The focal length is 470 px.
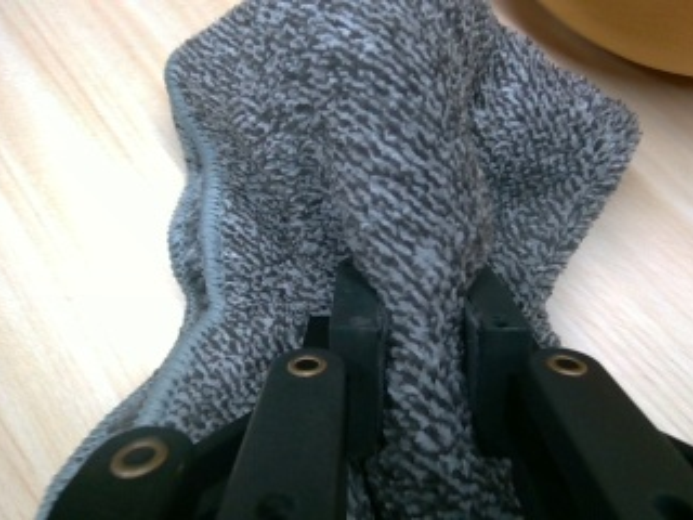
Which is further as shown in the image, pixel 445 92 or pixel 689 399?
pixel 689 399

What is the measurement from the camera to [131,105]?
14.7 cm

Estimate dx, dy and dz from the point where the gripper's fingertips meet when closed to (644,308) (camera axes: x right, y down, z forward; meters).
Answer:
(0.064, 0.006, 0.008)

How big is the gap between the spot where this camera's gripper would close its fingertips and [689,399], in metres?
0.08

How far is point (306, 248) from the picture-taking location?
0.10 m

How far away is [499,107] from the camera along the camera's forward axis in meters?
0.10

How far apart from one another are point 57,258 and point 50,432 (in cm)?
4.6

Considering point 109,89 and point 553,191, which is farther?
point 109,89

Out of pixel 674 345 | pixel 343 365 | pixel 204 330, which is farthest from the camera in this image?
pixel 674 345

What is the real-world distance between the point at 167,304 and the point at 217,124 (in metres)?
0.05

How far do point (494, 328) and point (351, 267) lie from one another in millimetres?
31

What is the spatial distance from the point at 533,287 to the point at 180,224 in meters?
0.08

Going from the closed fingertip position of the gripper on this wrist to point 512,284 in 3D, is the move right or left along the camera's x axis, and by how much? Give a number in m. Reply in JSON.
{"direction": "right", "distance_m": 0.020}

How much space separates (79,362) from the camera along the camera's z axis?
12.4cm

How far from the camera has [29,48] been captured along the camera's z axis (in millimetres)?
156

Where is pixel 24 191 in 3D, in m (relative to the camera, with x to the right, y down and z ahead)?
(-0.093, -0.020, 0.140)

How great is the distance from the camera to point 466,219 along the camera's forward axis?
0.08 metres

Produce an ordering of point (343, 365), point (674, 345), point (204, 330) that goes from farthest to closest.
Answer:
point (674, 345), point (204, 330), point (343, 365)

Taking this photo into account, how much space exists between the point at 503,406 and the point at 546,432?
0.048 ft

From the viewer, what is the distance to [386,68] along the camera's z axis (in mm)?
83

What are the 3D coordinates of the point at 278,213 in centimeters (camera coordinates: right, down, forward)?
(-1.4, -1.0, 10.0)

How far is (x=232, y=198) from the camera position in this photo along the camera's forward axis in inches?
4.15

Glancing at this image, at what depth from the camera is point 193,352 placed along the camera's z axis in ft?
0.30

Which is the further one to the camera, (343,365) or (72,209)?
(72,209)

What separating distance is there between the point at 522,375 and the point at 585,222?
1.91 inches

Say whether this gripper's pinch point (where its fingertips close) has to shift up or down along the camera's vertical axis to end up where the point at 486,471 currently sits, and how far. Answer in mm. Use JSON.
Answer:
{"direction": "down", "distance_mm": 28}

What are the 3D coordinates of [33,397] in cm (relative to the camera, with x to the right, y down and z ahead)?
(-7.9, 3.5, 12.3)
